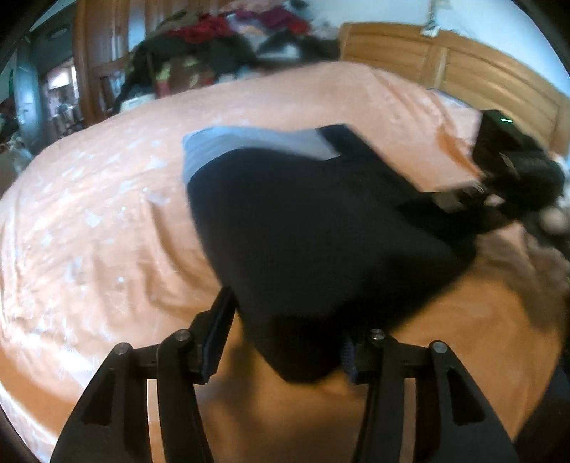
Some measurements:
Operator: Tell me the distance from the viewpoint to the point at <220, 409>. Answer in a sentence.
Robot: Measured from the camera, the point at <220, 409> is 89 mm away.
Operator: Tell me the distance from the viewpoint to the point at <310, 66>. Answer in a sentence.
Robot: Measured from the camera, the point at <310, 66> is 937 mm away.
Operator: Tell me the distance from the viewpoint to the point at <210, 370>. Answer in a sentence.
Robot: Measured from the camera, the point at <210, 370> is 67 mm away.
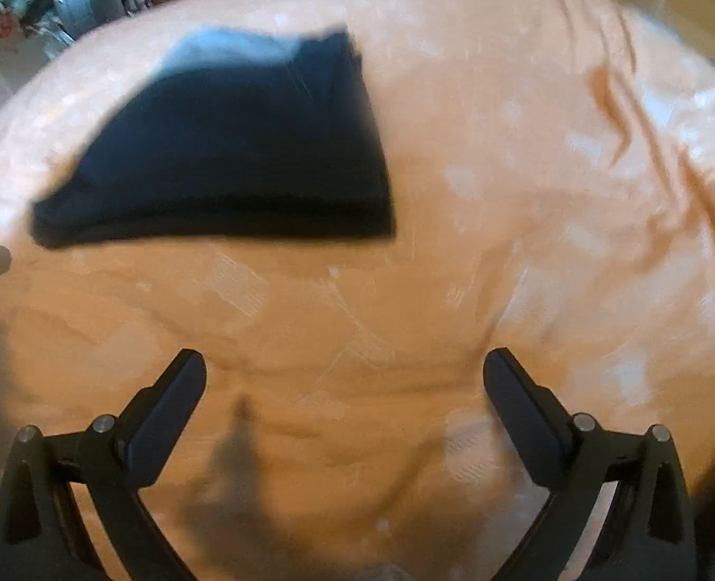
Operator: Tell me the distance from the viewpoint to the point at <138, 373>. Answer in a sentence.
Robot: Measured from the camera, the point at <138, 373> is 116 mm away.
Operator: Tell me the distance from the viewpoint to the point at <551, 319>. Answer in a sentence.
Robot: Measured from the camera, the point at <551, 319> is 127 mm away.
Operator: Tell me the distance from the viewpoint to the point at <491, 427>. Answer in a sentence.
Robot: Measured from the camera, the point at <491, 427> is 113 mm away.
